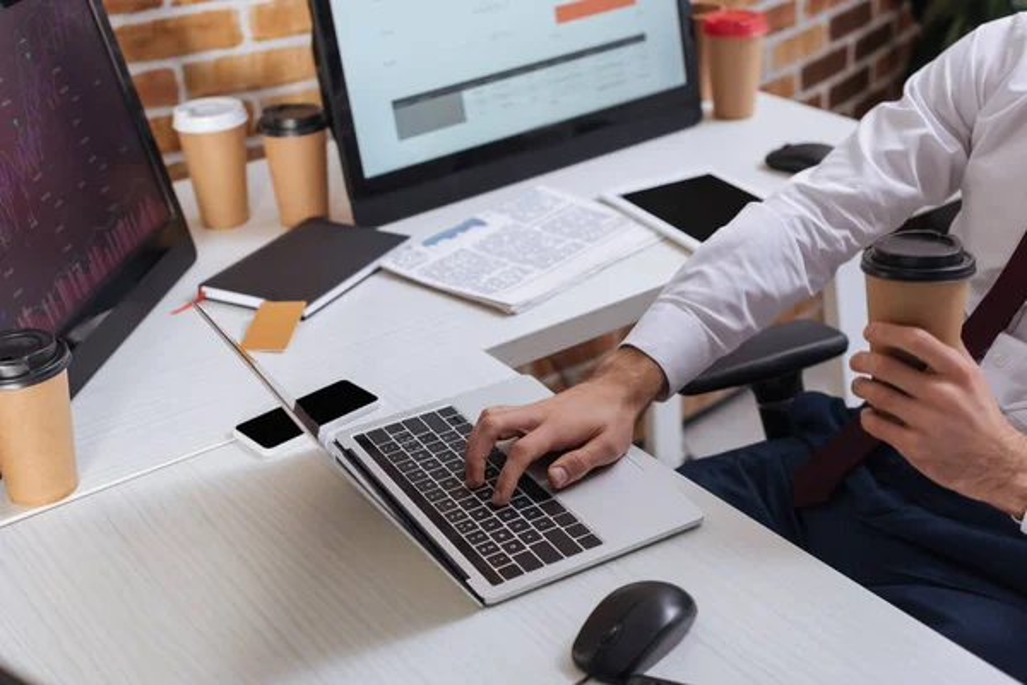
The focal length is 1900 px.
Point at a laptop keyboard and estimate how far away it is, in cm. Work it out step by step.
Position in the image: (471, 509)
Edges: (379, 428), (562, 559)
Span in pixels = sqrt((562 - 379)**2 + (559 - 428)**2) = 225 px
True span ~ 16.5 cm
Distance from the camera = focal length * true span / span in pixels = 1900 * 16.5 / 225 = 139.3 cm
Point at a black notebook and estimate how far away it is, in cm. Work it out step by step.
Position in the image: (303, 266)
Edges: (201, 291), (406, 237)
Span in pixels = sqrt((406 - 201)**2 + (291 - 237)**2) = 212 px
True span ~ 19.7 cm
Distance from the camera = focal length * true span / span in pixels = 1900 * 19.7 / 212 = 176.6 cm
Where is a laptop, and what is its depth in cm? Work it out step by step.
Position in the image: (468, 518)
Edges: (194, 305), (697, 524)
Span in pixels = sqrt((697 - 194)**2 + (524 - 305)**2) = 549 px
True span ~ 40.3 cm
Distance from the camera = focal length * true span / span in pixels = 1900 * 40.3 / 549 = 139.5 cm
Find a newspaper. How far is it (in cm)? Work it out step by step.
Position in the image: (522, 249)
Edges: (382, 266), (653, 232)
Span in pixels = sqrt((653 - 382)**2 + (266 - 232)**2) = 273 px
True span ~ 25.5 cm
Distance from the camera = focal length * true span / span in pixels = 1900 * 25.5 / 273 = 177.5 cm
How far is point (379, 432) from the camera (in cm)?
148.0
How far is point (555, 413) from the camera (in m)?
1.471
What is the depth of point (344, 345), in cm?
164.1
